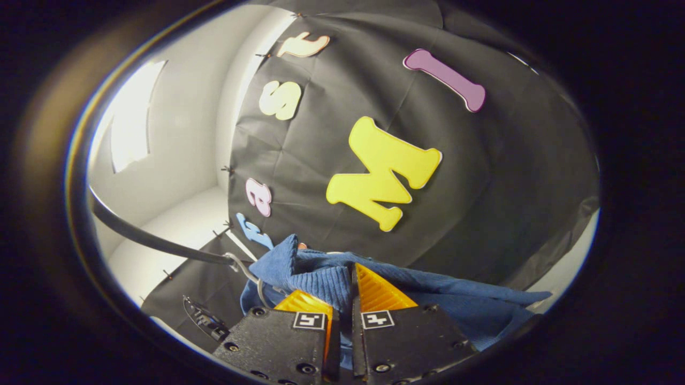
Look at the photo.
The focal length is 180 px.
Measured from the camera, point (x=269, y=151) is 72 cm away.
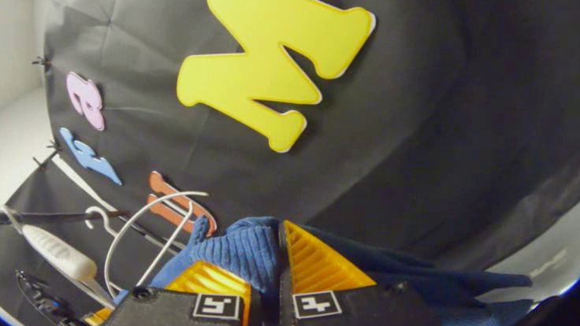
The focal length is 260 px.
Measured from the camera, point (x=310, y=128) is 50 cm away.
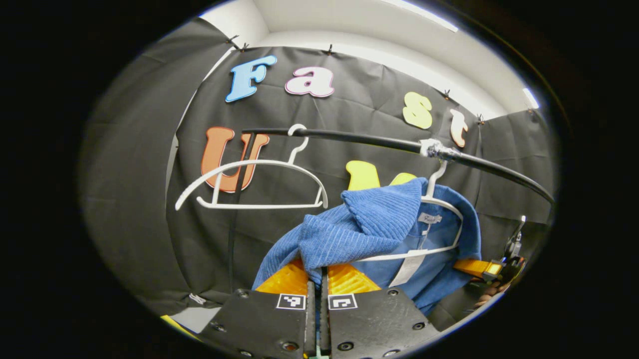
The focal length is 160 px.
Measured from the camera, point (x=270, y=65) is 52 cm away.
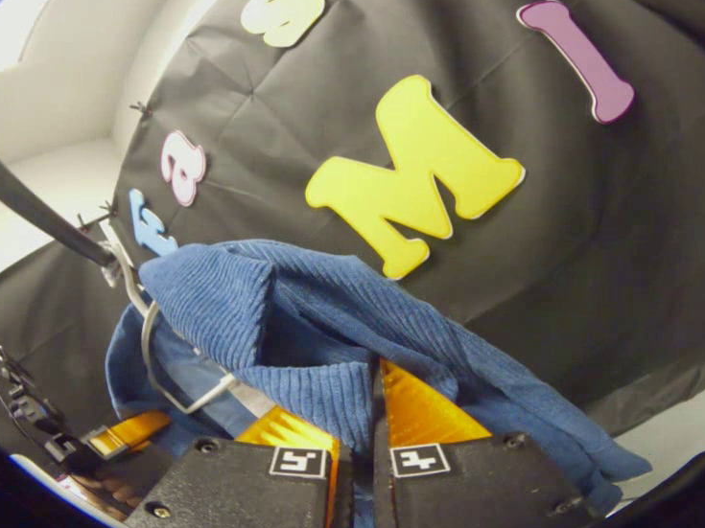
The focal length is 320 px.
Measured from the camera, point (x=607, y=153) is 38 cm away.
